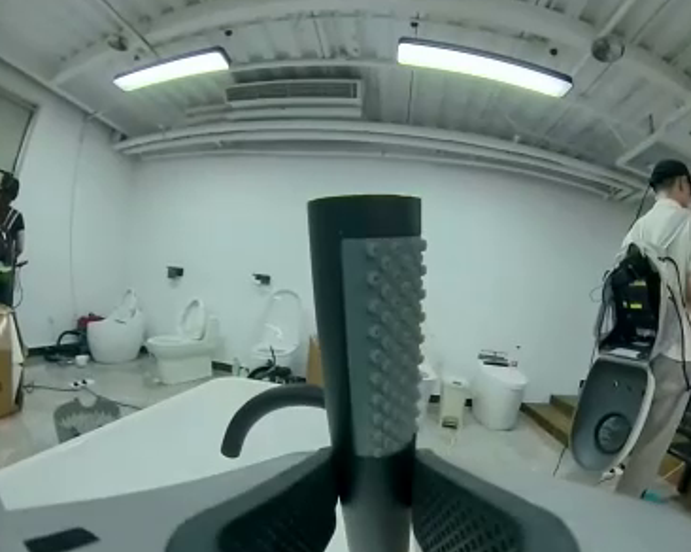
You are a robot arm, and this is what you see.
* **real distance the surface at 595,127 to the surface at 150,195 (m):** 7.48
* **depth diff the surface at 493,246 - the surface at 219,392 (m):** 2.48
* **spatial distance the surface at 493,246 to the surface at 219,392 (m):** 3.92
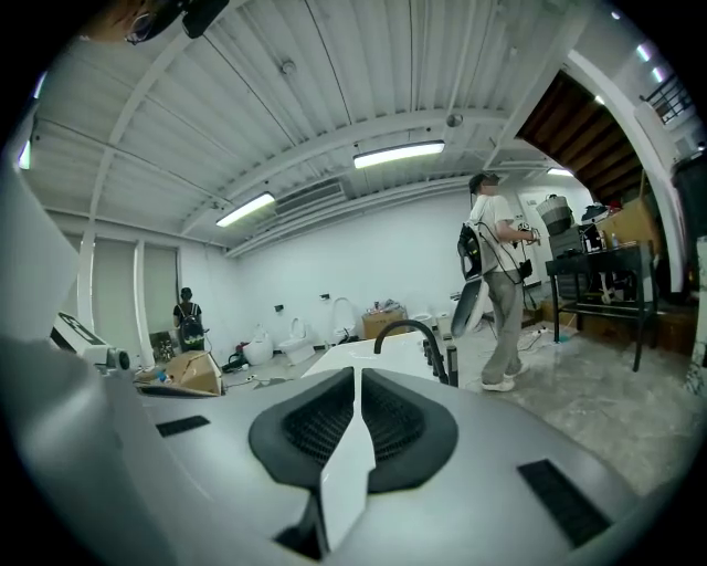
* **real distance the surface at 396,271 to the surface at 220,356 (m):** 5.88
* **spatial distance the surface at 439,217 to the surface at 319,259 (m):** 3.59
